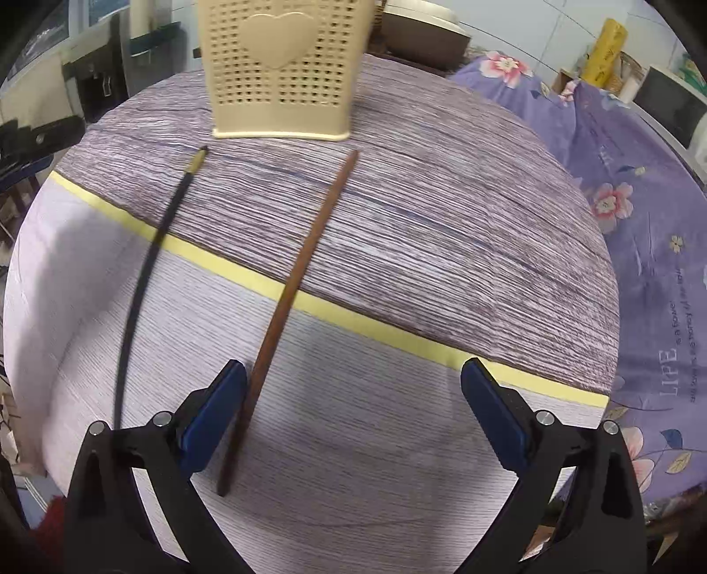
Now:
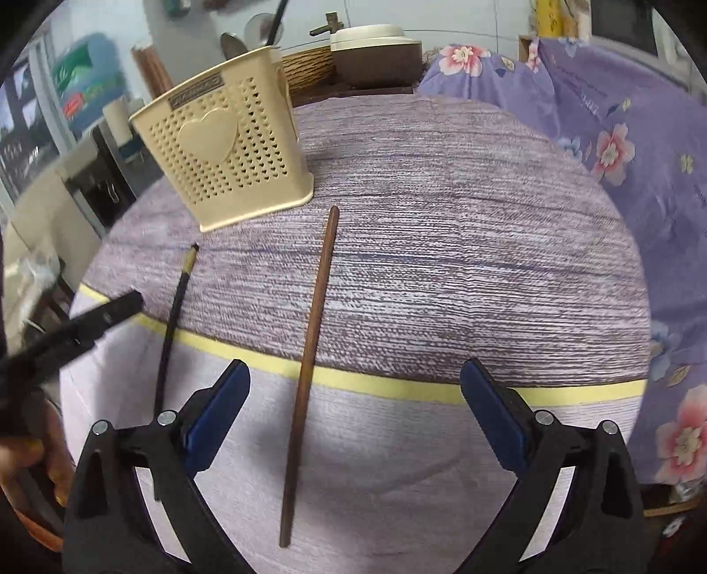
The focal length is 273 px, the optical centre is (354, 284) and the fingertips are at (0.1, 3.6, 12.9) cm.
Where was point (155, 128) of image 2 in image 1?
[218, 8]
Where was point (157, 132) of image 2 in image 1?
[219, 13]
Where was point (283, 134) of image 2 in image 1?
[351, 65]
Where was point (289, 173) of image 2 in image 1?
[339, 105]
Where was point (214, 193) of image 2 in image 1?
[247, 99]
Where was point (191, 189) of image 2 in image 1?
[224, 86]
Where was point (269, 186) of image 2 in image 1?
[312, 111]
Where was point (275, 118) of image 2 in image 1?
[353, 47]
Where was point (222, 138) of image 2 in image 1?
[288, 44]
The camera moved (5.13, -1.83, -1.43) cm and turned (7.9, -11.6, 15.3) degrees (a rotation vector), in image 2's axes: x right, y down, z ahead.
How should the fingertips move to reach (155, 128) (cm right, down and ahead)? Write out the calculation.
Same point in image 1: (218, 8)
Lens distortion: too large to triangulate
Estimated depth ≈ 15.9 cm
Right of the camera ≈ -17.4 cm
Down from the camera ≈ -13.6 cm
Offset = (right, down, depth) - fingertips = (-17.4, -13.6, 15.9) - (0.1, 3.6, 12.9) = (-17.5, -17.2, 3.0) cm
Is that point where the fingertips would close? no
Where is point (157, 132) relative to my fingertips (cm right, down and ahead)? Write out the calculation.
Same point in image 1: (219, 13)
Lens distortion: too large to triangulate
Estimated depth ≈ 16.3 cm
Right of the camera ≈ -17.2 cm
Down from the camera ≈ -13.4 cm
Offset = (right, down, depth) - fingertips = (-17.2, -13.4, 16.3) - (0.1, 3.6, 12.9) = (-17.3, -17.0, 3.4) cm
Is that point where the fingertips would close? no
